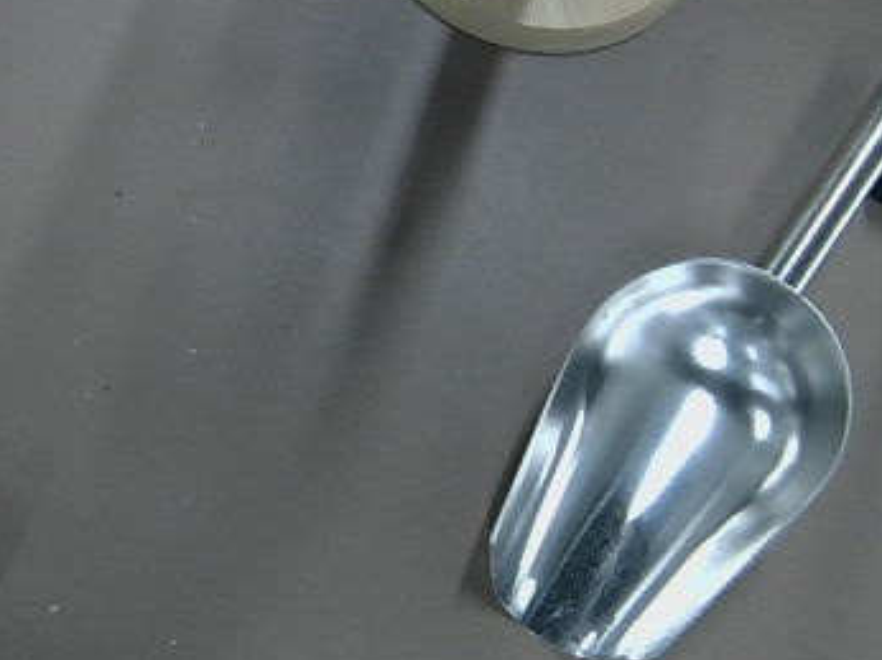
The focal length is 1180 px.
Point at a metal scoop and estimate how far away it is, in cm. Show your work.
Pixel: (694, 421)
Edge pixels: (642, 278), (831, 467)
Apparent size = √((831 − 642)² + (467 − 278)²) = 267 px
Physical size ≈ 9.2 cm
Distance from the camera = focal length × physical size ÷ apparent size = 1180 × 9.2 ÷ 267 = 40.7 cm
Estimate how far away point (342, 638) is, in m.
0.41
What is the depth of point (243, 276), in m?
0.45
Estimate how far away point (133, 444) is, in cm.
42.6
